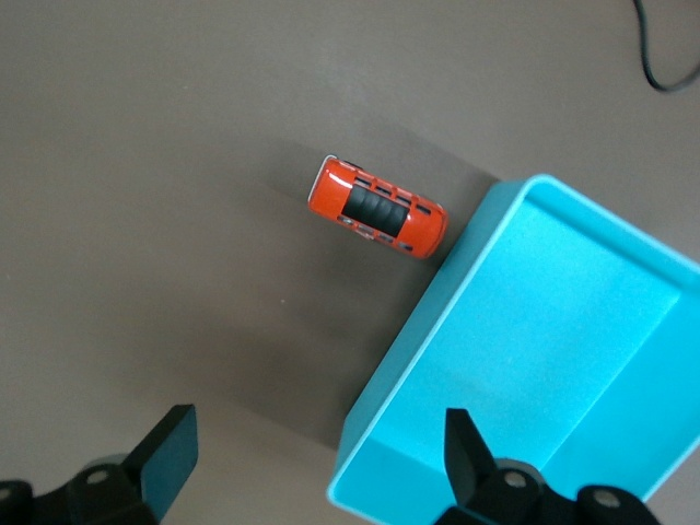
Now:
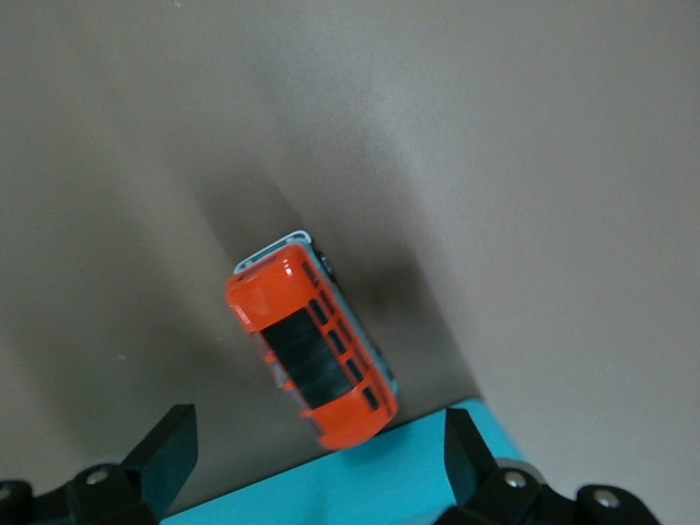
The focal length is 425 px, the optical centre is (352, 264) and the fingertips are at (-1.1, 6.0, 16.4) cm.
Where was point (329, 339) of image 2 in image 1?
[377, 191]
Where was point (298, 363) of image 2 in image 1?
[372, 218]
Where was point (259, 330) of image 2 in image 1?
[340, 213]
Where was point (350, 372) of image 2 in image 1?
[402, 201]
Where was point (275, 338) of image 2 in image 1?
[350, 212]
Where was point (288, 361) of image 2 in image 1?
[365, 220]
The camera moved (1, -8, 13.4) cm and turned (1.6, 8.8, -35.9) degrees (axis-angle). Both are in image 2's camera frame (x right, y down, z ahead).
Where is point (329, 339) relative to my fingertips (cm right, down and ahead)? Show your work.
In image 1: (377, 191)
Lens distortion: small
Corrected for the turn = (377, 191) rotated by (-1.6, -8.8, 35.9) degrees = (350, 211)
Shift in y = 211 - 339 = -128 px
Pixels from centre = 211 - 264 = -53 px
Depth = (focal length * move down - pixels from centre * move ahead) / shift = (425 * (-8) - (-53) * 13.4) / (-128) = (-3400 - (-710.2)) / (-128) = -2689.8 / (-128) = 21.0 cm
Right of the camera = (x - centre x) * depth / focal length = (329 - 352) * 21.0 / 425 = -1.1 cm
Down from the camera = (y - centre y) * depth / focal length = (339 - 264) * 21.0 / 425 = 3.7 cm
From the fingertips = (right, down, depth) - fingertips = (-1.1, 3.7, 21.0) - (-1.1, 6.0, 16.4) = (0.0, -2.3, 4.6) cm
Is that point where the fingertips would close? no
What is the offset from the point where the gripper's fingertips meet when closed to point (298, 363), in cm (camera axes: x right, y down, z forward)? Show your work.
In image 1: (372, 218)
Lens distortion: small
Corrected for the turn = (372, 218) rotated by (-1.6, -8.8, 35.9) degrees = (330, 230)
Shift in y = 230 - 363 = -133 px
Pixels from centre = 230 - 264 = -34 px
Depth = (focal length * move down - pixels from centre * move ahead) / shift = (425 * (-8) - (-34) * 13.4) / (-133) = (-3400 - (-455.6)) / (-133) = -2944.4 / (-133) = 22.1 cm
Right of the camera = (x - centre x) * depth / focal length = (298 - 352) * 22.1 / 425 = -2.8 cm
Down from the camera = (y - centre y) * depth / focal length = (363 - 264) * 22.1 / 425 = 5.1 cm
From the fingertips = (right, down, depth) - fingertips = (-2.8, 5.1, 22.1) - (-1.1, 6.0, 16.4) = (-1.7, -0.9, 5.7) cm
Is that point where the fingertips would close? no
